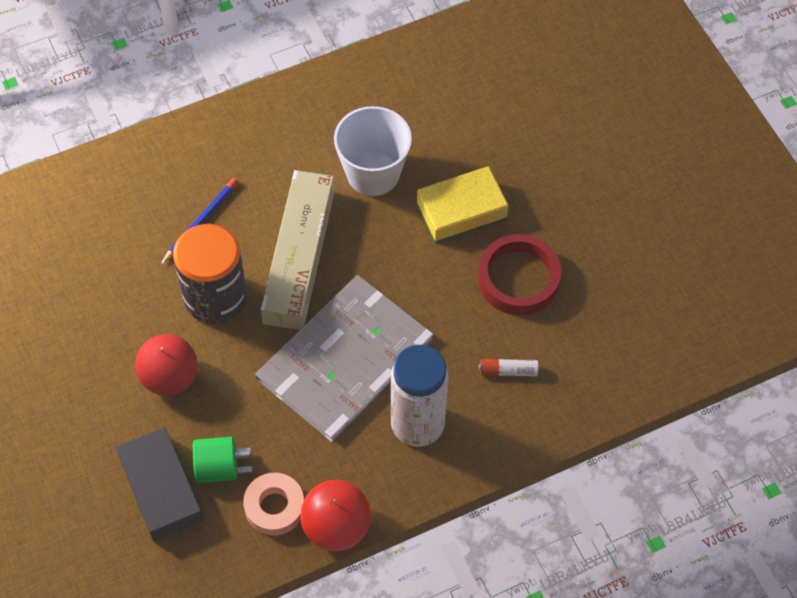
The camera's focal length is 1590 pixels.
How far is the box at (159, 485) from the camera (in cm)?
178.1
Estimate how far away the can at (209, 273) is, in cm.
176.1
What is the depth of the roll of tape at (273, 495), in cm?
174.4
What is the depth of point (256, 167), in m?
1.951
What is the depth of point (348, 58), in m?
2.029
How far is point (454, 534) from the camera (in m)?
2.639
